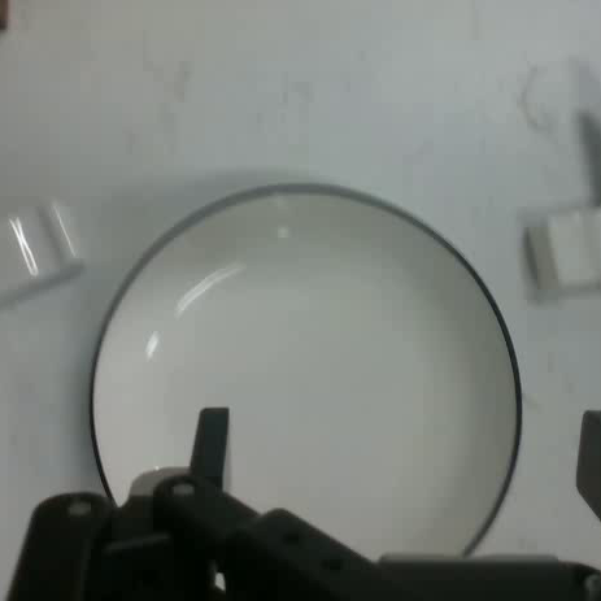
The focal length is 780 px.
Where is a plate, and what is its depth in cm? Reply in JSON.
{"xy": [309, 309], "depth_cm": 38.7}
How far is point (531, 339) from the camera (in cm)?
39.5
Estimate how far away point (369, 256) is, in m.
0.383
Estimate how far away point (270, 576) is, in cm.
10.5
